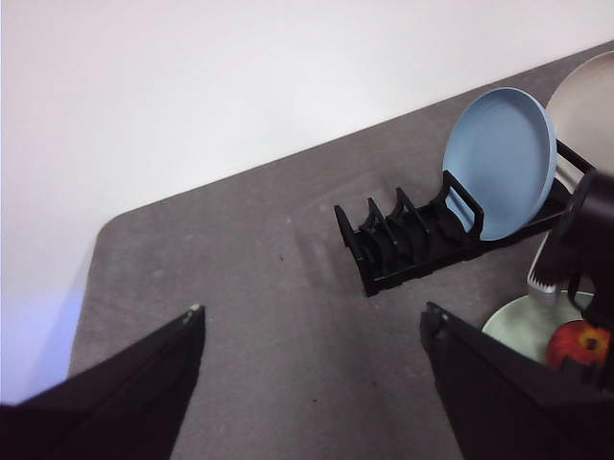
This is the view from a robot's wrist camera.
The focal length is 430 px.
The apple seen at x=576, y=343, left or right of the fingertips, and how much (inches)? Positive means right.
10.5
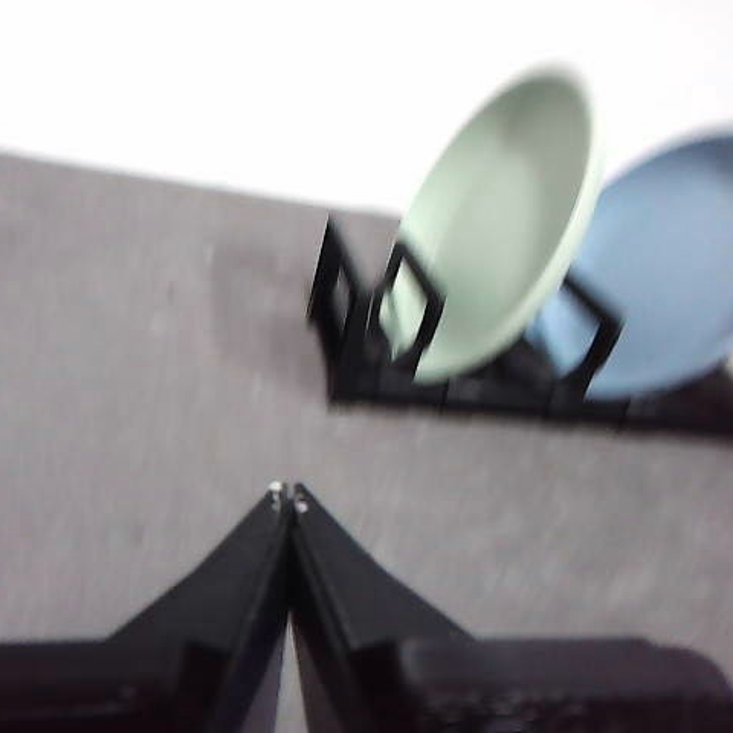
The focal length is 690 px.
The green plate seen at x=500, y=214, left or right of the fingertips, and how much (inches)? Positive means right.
5.6
